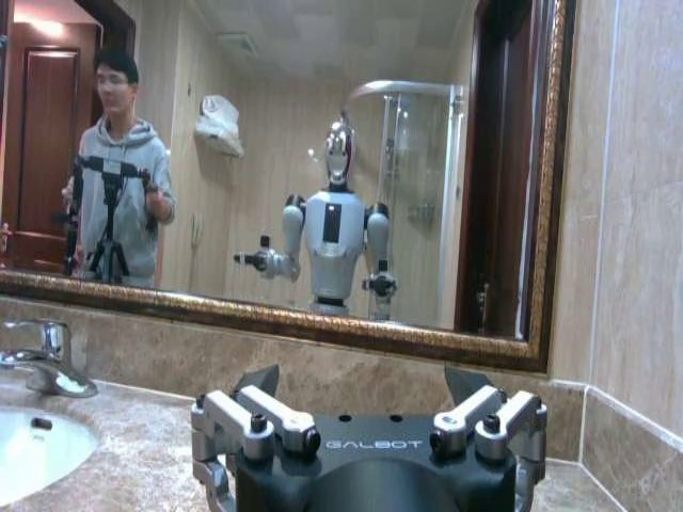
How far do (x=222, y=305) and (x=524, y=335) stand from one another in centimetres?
64.7

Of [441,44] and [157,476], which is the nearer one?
[157,476]

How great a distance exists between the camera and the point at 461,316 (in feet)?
4.800

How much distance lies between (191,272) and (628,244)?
211.3 cm

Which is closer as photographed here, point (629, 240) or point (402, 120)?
point (629, 240)

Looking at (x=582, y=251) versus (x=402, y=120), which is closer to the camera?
(x=582, y=251)

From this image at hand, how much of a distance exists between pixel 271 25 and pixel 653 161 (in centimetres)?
206.3

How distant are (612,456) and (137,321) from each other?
3.257 ft

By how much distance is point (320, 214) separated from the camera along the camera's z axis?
1.402 meters

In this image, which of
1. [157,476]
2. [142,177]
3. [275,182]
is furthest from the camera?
[275,182]

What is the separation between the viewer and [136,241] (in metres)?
1.467

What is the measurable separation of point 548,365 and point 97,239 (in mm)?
1599

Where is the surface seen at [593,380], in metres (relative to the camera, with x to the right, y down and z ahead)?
(0.515, 0.179, 0.708)

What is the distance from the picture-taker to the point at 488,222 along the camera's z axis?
4.753ft

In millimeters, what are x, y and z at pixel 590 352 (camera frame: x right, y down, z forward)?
(517, 139, 721)

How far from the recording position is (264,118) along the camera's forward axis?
8.366ft

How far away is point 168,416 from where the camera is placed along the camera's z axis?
700mm

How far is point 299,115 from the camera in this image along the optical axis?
253.0 cm

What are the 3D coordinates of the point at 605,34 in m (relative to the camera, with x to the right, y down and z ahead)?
(0.539, -0.354, 0.706)

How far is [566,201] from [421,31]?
1630mm

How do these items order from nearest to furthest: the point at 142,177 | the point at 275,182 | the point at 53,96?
the point at 142,177, the point at 53,96, the point at 275,182

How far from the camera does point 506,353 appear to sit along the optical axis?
71.8 centimetres

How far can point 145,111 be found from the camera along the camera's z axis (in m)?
1.867
